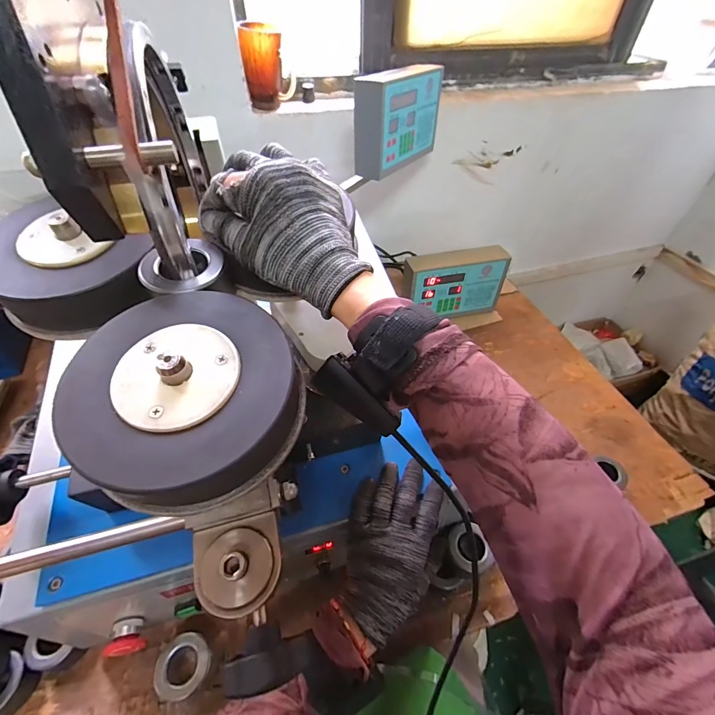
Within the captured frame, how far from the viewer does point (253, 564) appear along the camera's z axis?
0.252 m

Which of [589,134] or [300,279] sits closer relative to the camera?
[300,279]

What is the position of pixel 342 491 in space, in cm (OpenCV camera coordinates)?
(-1.7, 15.1, 40.1)

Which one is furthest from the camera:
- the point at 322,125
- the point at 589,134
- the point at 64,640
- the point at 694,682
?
the point at 589,134

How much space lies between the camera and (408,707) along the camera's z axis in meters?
0.391

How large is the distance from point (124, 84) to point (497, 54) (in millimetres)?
924

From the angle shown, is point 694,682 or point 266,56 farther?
point 266,56

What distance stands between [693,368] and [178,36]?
1546 mm

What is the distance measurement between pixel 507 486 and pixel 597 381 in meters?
0.679

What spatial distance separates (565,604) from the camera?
0.172 meters

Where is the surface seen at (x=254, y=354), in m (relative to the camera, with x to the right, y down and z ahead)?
(-0.064, -0.002, 0.220)

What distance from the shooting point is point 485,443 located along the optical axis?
0.192 m

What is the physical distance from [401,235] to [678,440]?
1142 mm

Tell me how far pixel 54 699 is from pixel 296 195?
24.63 inches

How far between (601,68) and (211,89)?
92.1 centimetres

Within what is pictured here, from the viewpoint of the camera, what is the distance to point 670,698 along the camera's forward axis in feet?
0.448

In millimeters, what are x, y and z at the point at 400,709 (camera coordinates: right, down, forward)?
(48, 389, 392)

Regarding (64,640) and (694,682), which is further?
(64,640)

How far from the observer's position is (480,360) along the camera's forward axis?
0.688ft

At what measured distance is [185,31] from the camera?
60.3 cm

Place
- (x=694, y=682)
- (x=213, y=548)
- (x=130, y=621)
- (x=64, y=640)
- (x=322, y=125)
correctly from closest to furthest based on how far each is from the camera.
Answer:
(x=694, y=682) < (x=213, y=548) < (x=130, y=621) < (x=64, y=640) < (x=322, y=125)

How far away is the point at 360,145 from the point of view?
64.2 cm

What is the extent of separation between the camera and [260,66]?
644 millimetres
